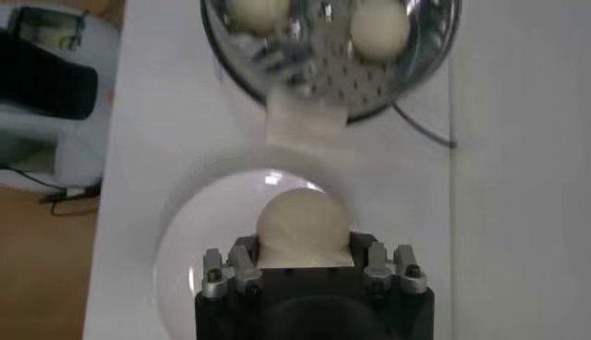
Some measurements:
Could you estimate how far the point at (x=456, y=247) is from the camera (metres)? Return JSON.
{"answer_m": 0.559}
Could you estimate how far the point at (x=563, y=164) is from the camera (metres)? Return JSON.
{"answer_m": 0.387}
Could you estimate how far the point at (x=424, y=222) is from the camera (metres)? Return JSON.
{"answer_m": 0.554}
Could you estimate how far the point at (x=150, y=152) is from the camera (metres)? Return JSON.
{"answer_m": 0.470}
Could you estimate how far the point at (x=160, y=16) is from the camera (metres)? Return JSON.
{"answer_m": 0.497}
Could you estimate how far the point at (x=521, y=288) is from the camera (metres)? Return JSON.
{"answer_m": 0.428}
